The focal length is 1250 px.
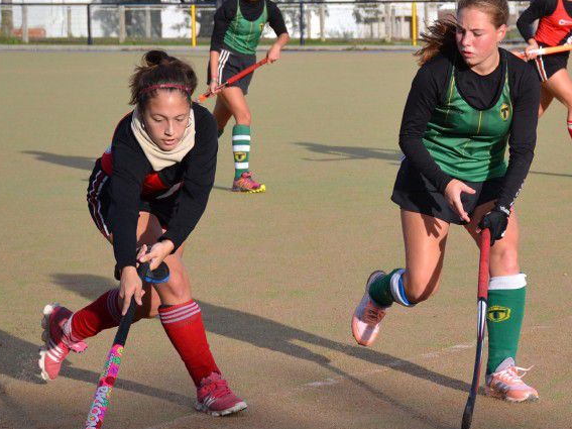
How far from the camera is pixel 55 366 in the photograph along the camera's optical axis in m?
5.12

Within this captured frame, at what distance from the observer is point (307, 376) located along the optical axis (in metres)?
5.34

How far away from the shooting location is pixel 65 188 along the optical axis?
10.9 metres

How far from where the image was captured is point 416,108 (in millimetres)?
4988

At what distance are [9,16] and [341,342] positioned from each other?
131 ft

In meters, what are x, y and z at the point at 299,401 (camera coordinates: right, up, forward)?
(0.05, -0.74, 4.97)

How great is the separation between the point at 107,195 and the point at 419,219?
128cm

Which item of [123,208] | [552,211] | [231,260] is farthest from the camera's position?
[552,211]

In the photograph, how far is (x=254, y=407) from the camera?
4896mm

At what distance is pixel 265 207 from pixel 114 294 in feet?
16.3

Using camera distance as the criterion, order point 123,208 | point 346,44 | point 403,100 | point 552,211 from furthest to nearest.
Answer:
1. point 346,44
2. point 403,100
3. point 552,211
4. point 123,208

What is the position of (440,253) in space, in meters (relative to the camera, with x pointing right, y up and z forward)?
(0.64, -0.16, 5.23)

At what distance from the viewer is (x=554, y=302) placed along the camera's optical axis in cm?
657

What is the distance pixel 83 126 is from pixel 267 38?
104ft

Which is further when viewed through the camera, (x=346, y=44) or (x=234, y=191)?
(x=346, y=44)

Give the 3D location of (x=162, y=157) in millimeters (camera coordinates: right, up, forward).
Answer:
(-449, 206, 4551)

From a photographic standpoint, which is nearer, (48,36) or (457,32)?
(457,32)

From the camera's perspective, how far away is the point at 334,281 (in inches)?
282

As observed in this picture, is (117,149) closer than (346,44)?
Yes

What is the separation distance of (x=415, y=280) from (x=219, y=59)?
6.02 metres

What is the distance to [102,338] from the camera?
607 centimetres

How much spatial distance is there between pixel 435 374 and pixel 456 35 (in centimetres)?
144

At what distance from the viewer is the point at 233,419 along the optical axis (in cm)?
473
